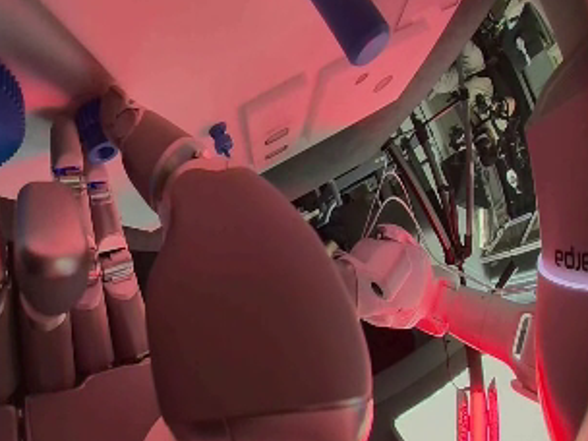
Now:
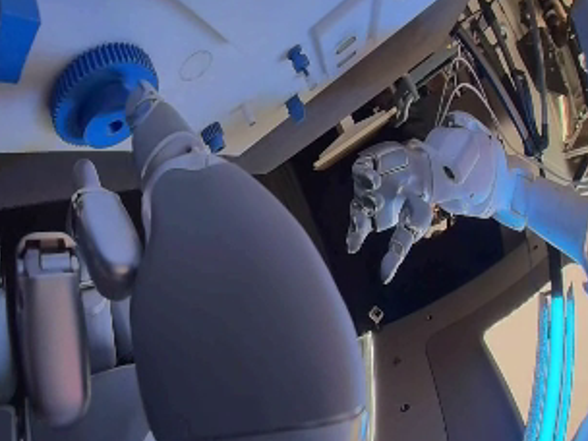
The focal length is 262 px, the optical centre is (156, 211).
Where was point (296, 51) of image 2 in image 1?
[220, 129]
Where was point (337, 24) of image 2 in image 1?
[270, 106]
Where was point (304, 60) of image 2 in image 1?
[227, 142]
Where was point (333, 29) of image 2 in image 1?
[265, 114]
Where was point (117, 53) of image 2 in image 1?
out of view
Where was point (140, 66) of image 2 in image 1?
out of view
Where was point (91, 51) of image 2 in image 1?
out of view
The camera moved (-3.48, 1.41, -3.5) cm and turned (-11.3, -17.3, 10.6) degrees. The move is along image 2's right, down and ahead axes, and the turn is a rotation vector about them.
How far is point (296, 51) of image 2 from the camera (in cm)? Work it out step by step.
In image 1: (220, 129)
Lens distortion: too large to triangulate
Depth by eye ≈ 18.2 cm
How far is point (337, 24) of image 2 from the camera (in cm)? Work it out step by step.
In image 1: (270, 106)
Lens distortion: too large to triangulate
Depth by eye ≈ 15.7 cm
